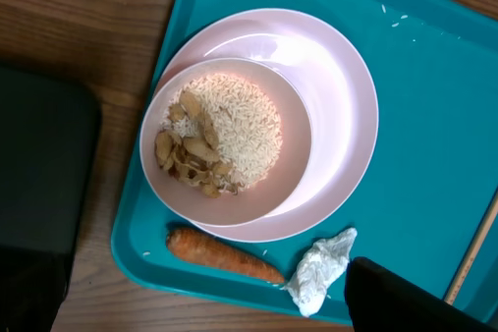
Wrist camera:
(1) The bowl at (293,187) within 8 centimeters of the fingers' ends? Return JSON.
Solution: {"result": false}
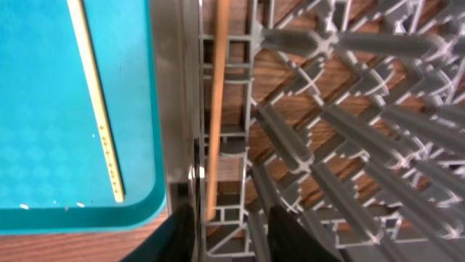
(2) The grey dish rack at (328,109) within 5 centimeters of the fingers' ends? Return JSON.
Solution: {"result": false}
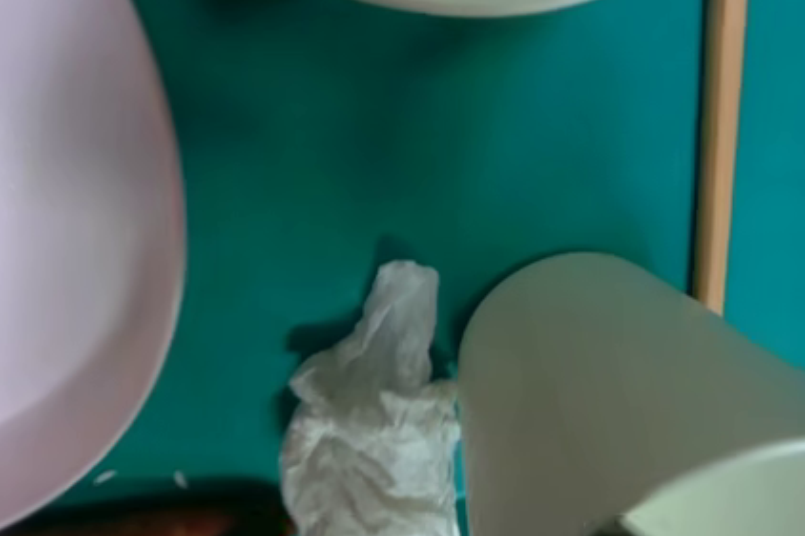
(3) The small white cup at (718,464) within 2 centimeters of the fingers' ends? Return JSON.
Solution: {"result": false}
